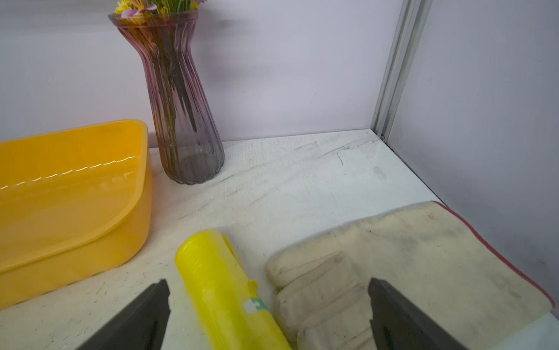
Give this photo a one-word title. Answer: Tabletop
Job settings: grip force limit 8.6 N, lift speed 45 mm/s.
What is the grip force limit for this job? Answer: 8.6 N
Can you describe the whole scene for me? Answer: A pale, marbled tabletop stands against light-coloured walls, with a yellow tub on the left and a ribbed, purplish vase of flowers at the back. Nearer the camera are a bright yellow cylinder and a cream fabric item with a red edge. Dark gripper fingertips show at the bottom of the view.
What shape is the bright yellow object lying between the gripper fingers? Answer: A cylinder
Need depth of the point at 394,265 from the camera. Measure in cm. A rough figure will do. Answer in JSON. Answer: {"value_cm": 24}
